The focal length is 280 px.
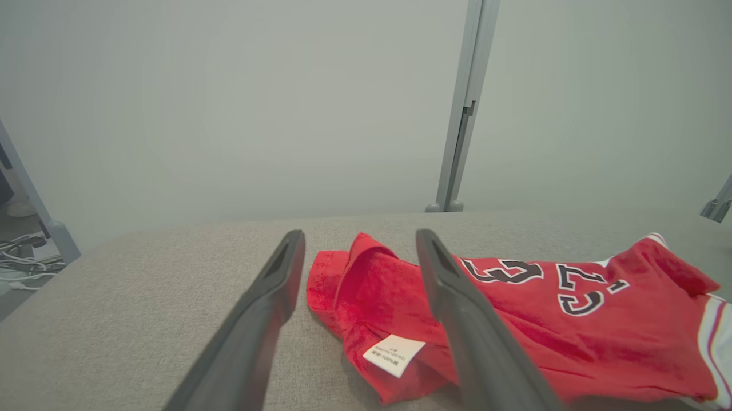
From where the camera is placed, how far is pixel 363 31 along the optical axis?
554 mm

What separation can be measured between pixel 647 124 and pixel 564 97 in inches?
11.40

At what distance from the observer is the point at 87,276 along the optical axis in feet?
1.022

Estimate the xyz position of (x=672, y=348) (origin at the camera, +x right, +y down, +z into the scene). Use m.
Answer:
(0.206, 0.087, 0.177)

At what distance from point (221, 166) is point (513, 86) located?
0.706 meters

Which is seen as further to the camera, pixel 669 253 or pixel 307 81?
pixel 307 81

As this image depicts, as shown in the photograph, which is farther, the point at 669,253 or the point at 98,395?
the point at 669,253

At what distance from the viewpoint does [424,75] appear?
2.002 feet

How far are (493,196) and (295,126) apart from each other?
22.09 inches

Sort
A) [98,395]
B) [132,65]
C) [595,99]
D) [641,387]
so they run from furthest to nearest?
[595,99] > [132,65] > [98,395] > [641,387]

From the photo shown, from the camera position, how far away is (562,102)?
682mm

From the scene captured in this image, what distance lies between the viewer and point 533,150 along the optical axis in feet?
2.418

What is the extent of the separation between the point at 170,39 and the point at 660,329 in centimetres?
78.3

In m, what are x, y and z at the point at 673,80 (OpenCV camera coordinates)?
(0.800, -0.365, 0.680)

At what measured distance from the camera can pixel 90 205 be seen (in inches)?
24.81

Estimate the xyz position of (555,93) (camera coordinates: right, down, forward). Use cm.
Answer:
(46.0, -30.9, 66.9)

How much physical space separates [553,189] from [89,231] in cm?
123.4

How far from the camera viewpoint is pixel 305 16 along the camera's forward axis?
1.732ft

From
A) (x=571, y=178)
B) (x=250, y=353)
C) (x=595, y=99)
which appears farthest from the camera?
(x=571, y=178)

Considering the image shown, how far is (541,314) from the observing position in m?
0.203

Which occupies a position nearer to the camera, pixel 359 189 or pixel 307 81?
pixel 307 81

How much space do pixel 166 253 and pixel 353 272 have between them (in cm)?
27.9

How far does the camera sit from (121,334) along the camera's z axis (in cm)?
23.7
